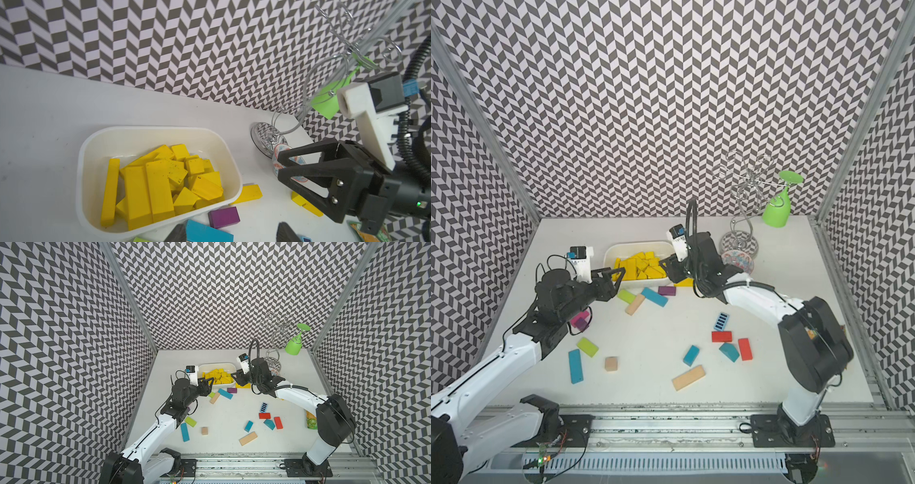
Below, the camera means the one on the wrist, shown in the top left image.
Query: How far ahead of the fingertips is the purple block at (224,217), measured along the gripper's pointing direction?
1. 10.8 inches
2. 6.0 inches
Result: 2
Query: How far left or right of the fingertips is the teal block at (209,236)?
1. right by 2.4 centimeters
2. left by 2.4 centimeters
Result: 2
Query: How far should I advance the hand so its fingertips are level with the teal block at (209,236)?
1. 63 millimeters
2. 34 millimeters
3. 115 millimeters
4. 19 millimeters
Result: 3
